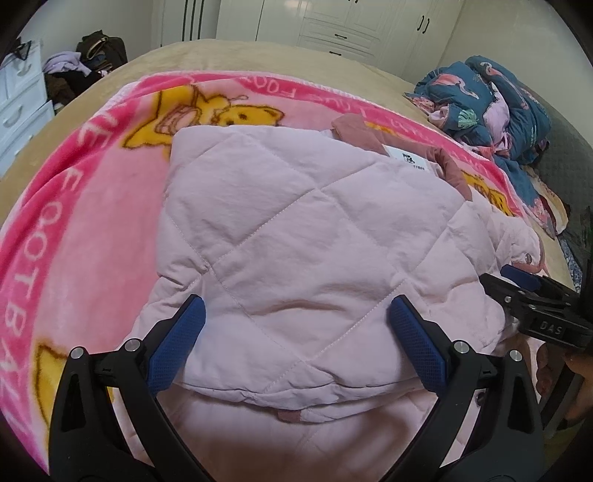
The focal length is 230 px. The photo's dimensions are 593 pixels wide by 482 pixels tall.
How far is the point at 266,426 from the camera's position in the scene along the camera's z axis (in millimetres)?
86

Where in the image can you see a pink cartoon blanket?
(92,193)

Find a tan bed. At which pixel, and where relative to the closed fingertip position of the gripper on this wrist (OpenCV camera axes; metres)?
[230,55], offset (-0.239, -0.686, 0.479)

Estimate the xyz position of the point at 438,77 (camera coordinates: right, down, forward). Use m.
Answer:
(0.626, -0.699, 0.674)

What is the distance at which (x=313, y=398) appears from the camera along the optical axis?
86 mm

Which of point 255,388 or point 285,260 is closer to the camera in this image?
point 255,388

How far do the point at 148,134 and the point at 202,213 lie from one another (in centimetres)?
21.2

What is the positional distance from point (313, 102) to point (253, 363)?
0.421 m

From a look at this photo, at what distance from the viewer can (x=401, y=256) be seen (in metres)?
0.124

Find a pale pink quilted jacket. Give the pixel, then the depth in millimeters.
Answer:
(296, 230), 120 millimeters

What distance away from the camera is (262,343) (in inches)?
3.80

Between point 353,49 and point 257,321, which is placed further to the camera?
point 353,49

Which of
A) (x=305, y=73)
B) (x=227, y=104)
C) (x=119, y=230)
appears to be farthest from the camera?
(x=305, y=73)

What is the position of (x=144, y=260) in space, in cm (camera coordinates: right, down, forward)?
(-11.7, 1.9, 14.7)

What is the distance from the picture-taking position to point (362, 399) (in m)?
0.093

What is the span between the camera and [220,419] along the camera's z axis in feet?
0.268

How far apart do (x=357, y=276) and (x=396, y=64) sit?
2740 mm

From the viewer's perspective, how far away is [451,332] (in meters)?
0.100

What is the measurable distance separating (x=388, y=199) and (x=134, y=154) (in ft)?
0.875

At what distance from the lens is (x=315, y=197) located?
13.1 centimetres
